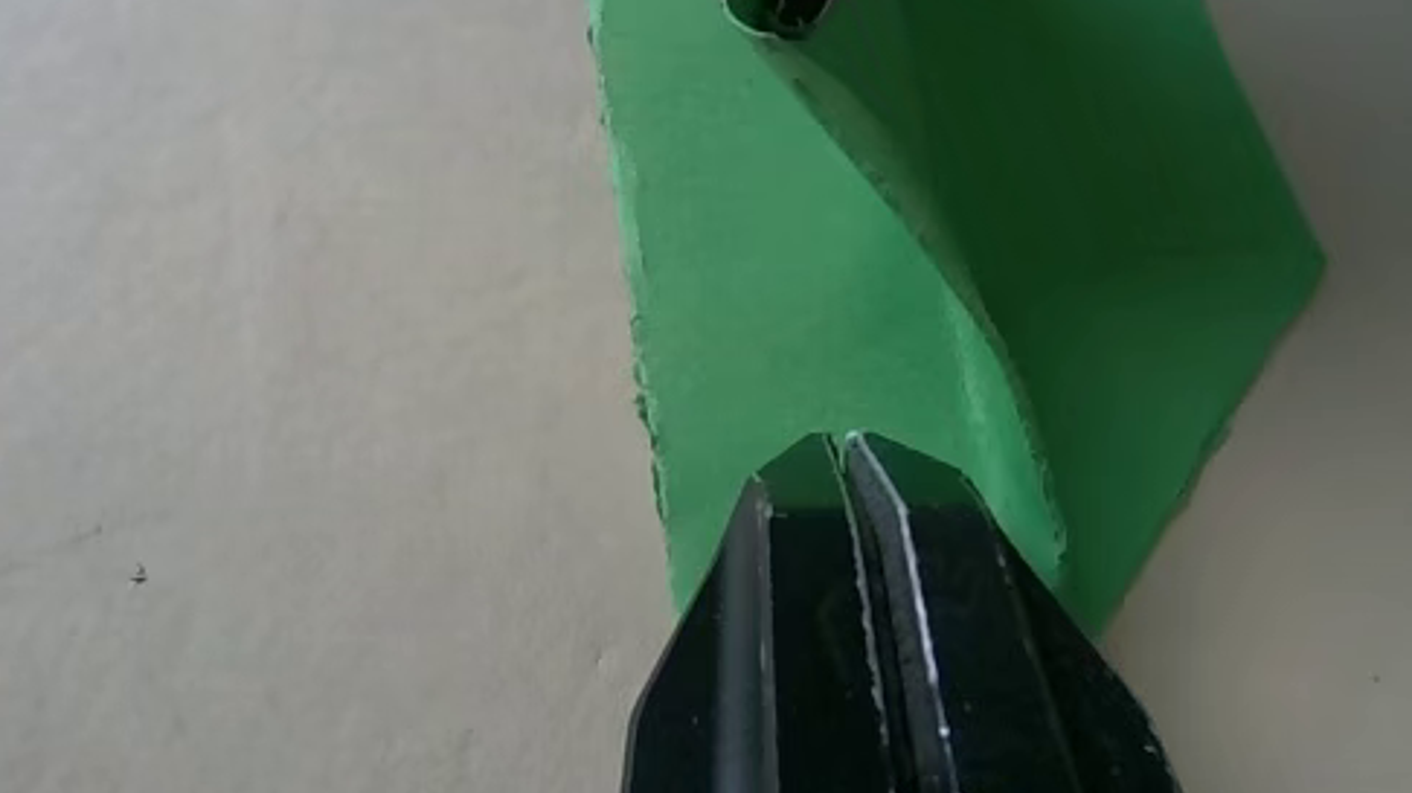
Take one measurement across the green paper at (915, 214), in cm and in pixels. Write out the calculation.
Real size ≈ 7.1 cm
Edge pixels: (624, 254), (1275, 165)
Size in the image = √((1275 − 624)² + (254 − 165)²) = 657 px
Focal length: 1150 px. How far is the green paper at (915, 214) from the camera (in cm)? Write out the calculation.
Distance from the camera = focal length × real size ÷ size in the image = 1150 × 7.1 ÷ 657 = 12.4 cm
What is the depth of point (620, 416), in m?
0.11
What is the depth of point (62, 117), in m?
0.13
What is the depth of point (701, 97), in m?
0.13
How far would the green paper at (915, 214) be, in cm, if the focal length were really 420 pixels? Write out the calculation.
Distance from the camera = focal length × real size ÷ size in the image = 420 × 7.1 ÷ 657 = 4.5 cm
